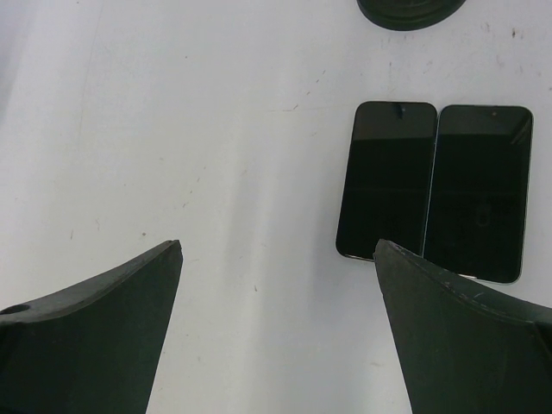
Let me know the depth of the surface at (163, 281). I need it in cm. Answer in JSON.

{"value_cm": 12.9}

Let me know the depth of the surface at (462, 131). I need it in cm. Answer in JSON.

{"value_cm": 28.4}

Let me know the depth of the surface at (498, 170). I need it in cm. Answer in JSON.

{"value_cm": 27.0}

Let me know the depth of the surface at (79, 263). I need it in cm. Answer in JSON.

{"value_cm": 38.8}

